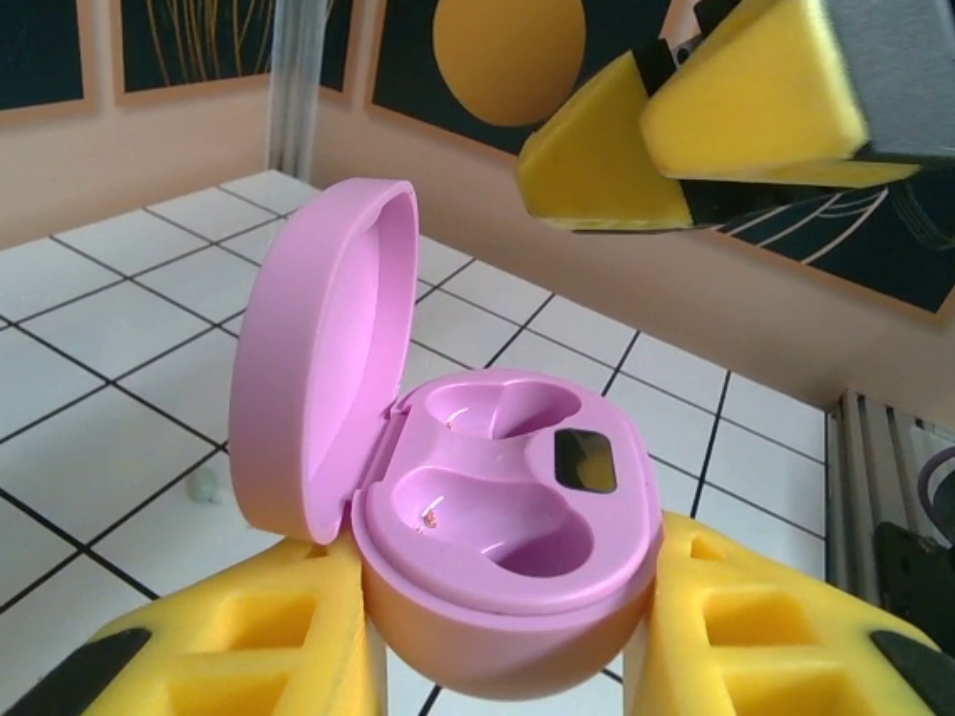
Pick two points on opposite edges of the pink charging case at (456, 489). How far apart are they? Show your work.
Real size ≈ 5.7 cm
Edge pixels: (258, 277), (613, 657)
Apparent size = sqrt((613 - 258)^2 + (657 - 277)^2) = 520 px
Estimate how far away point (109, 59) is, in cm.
60.0
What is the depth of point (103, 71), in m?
0.599
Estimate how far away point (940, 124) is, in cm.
13.3
